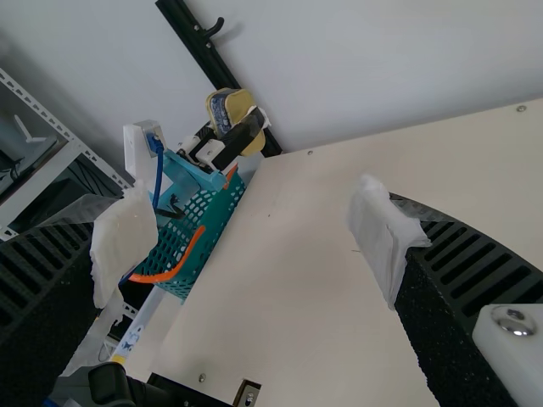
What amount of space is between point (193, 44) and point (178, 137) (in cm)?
41.9

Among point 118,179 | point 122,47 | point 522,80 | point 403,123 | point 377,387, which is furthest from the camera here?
point 118,179

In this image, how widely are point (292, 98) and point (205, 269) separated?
1.542 feet

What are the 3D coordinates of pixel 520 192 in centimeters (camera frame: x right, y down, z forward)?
(36.3, -1.5, 48.2)

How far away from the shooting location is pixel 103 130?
4.242 feet

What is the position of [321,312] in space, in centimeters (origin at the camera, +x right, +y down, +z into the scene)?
(8.0, 17.5, 53.2)

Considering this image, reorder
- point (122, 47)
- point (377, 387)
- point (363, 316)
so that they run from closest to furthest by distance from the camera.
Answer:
point (377, 387) → point (363, 316) → point (122, 47)

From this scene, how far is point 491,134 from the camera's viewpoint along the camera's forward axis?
580 millimetres

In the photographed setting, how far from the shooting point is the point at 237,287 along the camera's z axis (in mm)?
674

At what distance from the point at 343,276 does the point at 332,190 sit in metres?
0.22

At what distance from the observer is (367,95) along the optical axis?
75.5 cm

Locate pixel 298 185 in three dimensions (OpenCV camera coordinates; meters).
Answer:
(0.062, -0.042, 0.796)

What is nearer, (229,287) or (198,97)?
(229,287)

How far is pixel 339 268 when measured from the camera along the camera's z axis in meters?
0.57

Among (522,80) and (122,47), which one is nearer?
(522,80)

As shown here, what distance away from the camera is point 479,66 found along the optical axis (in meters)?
0.62

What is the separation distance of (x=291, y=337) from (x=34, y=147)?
47.97 inches

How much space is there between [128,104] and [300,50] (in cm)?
66.2

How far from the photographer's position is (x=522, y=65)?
1.948ft

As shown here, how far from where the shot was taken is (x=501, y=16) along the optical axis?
0.55 meters

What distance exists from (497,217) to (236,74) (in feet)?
2.17

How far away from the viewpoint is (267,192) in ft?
2.77

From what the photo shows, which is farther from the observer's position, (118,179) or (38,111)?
(118,179)
